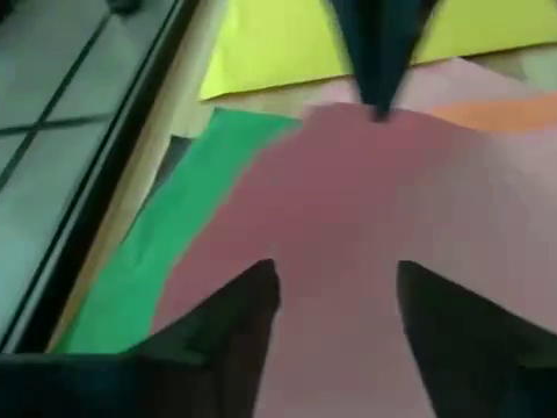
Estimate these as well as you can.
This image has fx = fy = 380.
<question>How far sideways, vertically and forward or back is the green sheet at [110, 326] from the tool tip, in cm?</question>
<answer>You'd move 13.1 centimeters to the left, 9.1 centimeters down and 9.6 centimeters forward.</answer>
<question>How far should you strafe to line up with the pink sheet at [528, 214], in cm?</question>
<answer>About 11.5 centimeters to the right, I think.</answer>
<question>How far ahead of the fingertips, along the approach axis, is the pink sheet at [528, 214], in cm?</question>
<answer>Looks like 10.1 centimeters.</answer>
